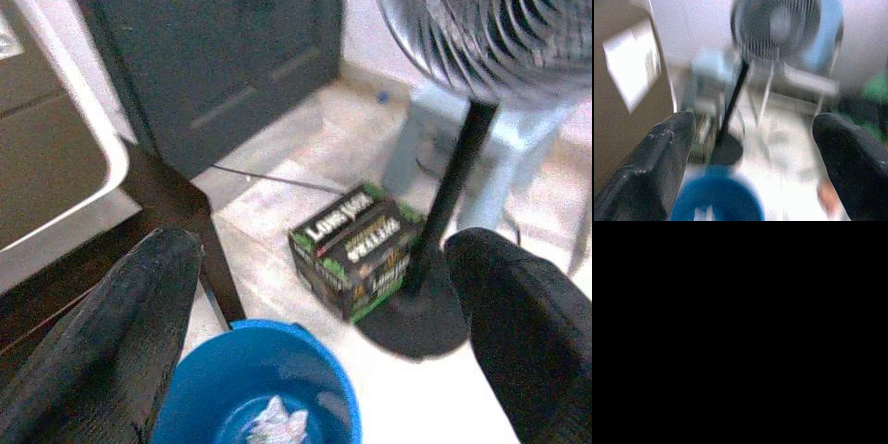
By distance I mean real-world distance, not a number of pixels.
Please give distance of the point at (838, 140) from the point at (768, 177).
Approx. 0.959m.
What depth would a depth sensor at the camera report for the point at (838, 140)?
Approx. 0.078m.
From where the camera sits, does the point at (768, 177) lie nearer than the point at (665, 165)? Yes or no?
No.
